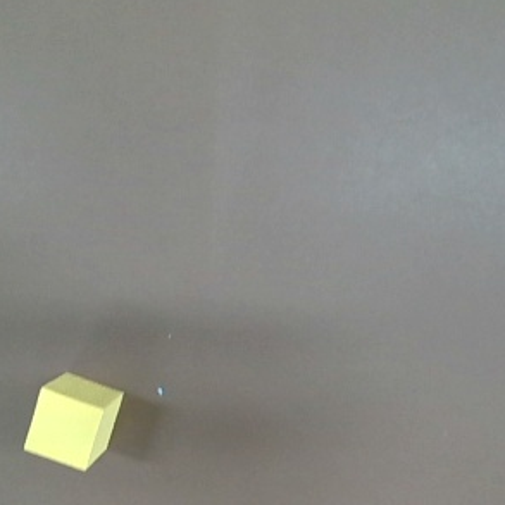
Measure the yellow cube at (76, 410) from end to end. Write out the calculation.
Actual span ≈ 8.1 cm
Edges: (59, 463), (87, 379)
Span in the image = √((87 - 59)² + (463 - 379)²) = 89 px
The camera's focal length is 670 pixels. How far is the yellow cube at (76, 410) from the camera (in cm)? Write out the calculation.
Depth = focal length × actual span / span in the image = 670 × 8.1 / 89 = 61.0 cm
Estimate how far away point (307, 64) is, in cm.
59.3
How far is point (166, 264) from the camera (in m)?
0.630
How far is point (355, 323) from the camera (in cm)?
63.3
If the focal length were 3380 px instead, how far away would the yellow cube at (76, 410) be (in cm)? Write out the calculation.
Depth = focal length × actual span / span in the image = 3380 × 8.1 / 89 = 307.6 cm
